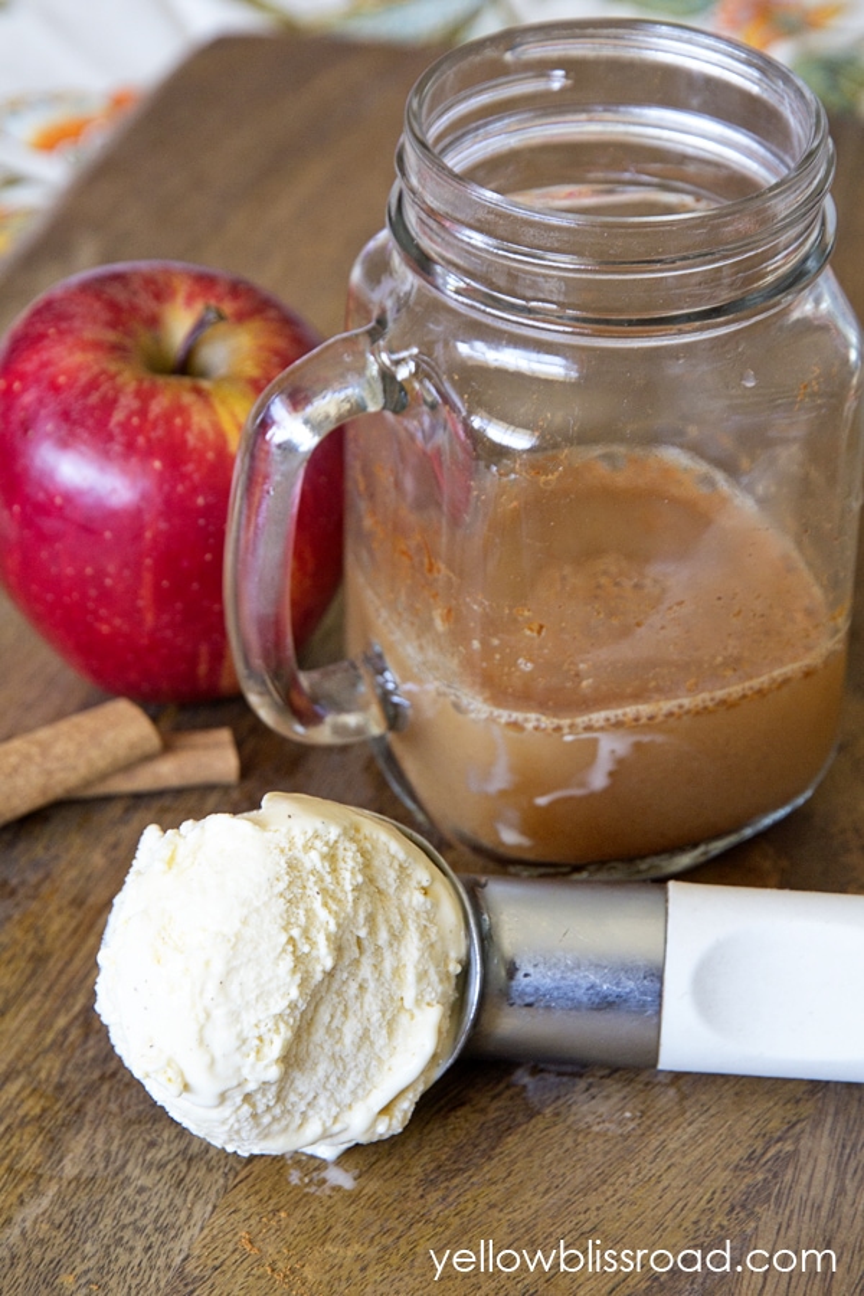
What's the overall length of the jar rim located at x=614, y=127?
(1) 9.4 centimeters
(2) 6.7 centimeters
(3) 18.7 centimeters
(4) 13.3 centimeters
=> 2
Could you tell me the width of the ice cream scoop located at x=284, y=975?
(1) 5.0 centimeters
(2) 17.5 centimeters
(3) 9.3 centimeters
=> 1
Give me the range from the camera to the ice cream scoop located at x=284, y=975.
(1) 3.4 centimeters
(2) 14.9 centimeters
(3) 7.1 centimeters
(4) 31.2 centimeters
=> 4
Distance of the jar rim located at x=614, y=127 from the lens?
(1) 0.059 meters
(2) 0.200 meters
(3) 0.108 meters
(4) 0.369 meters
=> 4
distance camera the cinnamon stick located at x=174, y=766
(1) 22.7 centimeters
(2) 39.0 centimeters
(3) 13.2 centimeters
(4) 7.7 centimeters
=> 2
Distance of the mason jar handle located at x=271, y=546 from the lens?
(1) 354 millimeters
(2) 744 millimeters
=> 1
